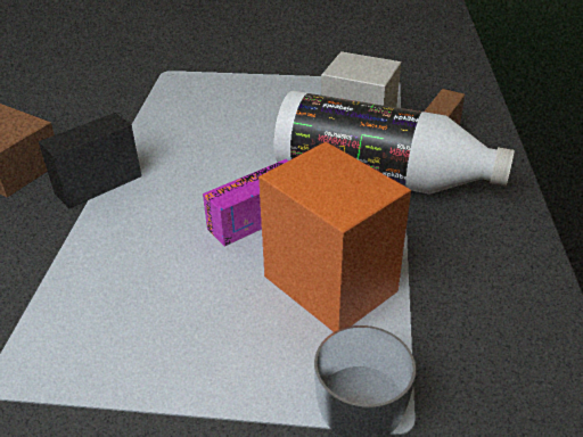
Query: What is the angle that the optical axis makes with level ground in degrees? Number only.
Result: 39
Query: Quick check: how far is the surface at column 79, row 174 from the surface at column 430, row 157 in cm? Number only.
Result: 29.0
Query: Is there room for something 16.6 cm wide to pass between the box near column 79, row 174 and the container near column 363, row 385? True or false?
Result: True
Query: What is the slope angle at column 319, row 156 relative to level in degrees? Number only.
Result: 0
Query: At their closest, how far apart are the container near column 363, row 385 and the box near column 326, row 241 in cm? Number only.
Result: 2.5
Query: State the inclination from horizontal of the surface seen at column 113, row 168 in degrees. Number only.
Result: 90
